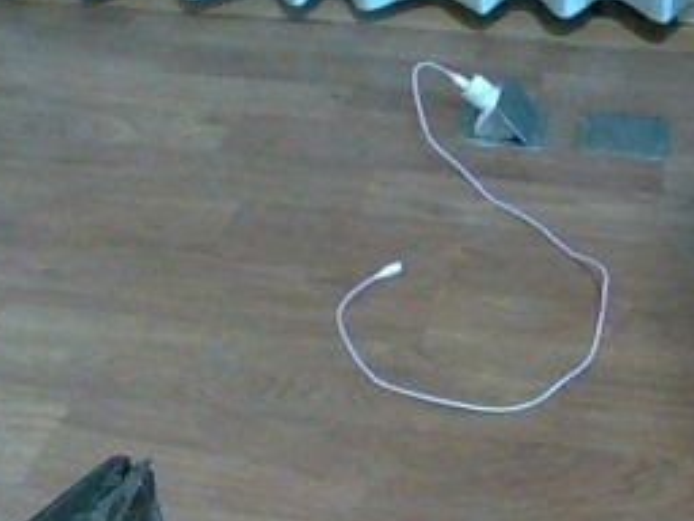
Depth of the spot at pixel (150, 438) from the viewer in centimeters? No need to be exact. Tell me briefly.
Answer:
94 cm, roughly.
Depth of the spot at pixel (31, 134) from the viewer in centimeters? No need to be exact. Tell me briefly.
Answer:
145 cm, roughly.
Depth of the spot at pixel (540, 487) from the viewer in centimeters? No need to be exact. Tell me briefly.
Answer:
86 cm, roughly.
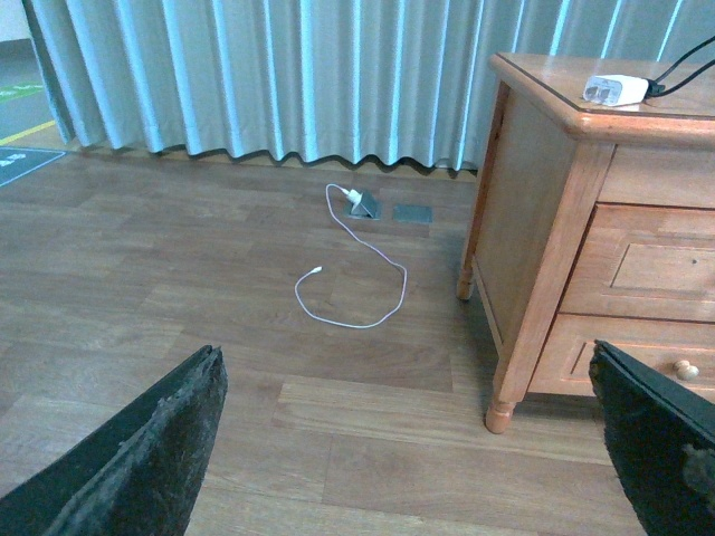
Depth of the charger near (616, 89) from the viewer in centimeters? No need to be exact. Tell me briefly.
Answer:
42 cm, roughly.
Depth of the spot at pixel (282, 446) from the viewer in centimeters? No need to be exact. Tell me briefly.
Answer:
70 cm, roughly.
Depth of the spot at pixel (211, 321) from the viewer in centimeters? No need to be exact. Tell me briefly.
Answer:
96 cm, roughly.
